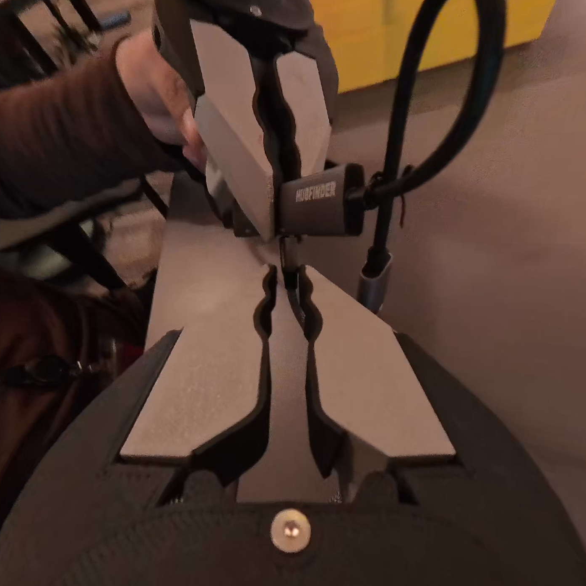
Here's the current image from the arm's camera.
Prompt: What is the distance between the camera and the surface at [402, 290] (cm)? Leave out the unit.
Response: 23.2

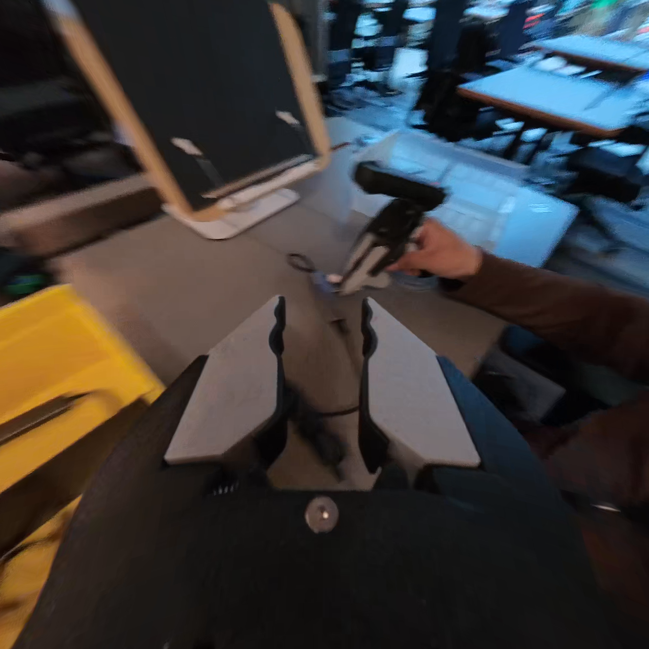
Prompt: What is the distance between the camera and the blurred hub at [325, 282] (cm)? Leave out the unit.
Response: 43.7

